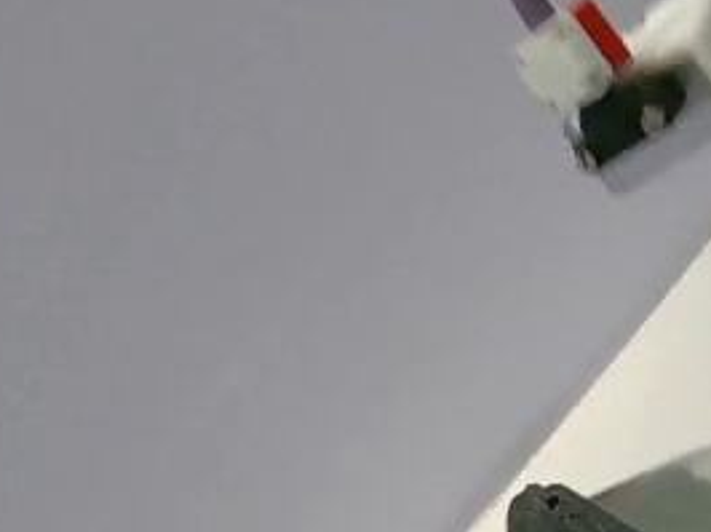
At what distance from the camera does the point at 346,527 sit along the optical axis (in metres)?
0.79

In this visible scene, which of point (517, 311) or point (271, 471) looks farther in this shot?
point (517, 311)

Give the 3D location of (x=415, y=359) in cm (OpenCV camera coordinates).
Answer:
(4.4, 7.2, 79.8)

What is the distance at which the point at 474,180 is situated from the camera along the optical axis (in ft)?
2.64

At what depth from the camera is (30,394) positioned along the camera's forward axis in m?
0.69

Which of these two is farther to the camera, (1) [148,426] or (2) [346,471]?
(2) [346,471]

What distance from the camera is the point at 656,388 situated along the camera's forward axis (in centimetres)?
80.3

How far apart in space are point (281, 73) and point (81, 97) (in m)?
0.14

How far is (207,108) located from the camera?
718mm

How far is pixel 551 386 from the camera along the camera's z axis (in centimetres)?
84.9

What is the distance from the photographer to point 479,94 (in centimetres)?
80.0

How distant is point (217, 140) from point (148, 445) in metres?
0.22

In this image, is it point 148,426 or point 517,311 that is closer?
point 148,426

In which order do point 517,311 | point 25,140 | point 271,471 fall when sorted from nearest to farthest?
1. point 25,140
2. point 271,471
3. point 517,311

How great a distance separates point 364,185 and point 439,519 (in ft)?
0.88

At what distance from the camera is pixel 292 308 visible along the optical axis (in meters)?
0.76

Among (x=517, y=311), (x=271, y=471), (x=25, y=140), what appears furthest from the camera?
(x=517, y=311)

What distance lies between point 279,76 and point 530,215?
22.7 cm

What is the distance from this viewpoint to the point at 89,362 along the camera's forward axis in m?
0.70

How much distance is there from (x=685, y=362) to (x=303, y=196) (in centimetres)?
31.2

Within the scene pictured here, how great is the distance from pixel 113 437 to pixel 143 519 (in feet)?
0.21

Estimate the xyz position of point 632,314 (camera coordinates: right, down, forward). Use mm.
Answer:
(223, 41, 872)

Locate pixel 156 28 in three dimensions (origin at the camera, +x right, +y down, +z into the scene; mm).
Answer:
(-132, -155, 699)
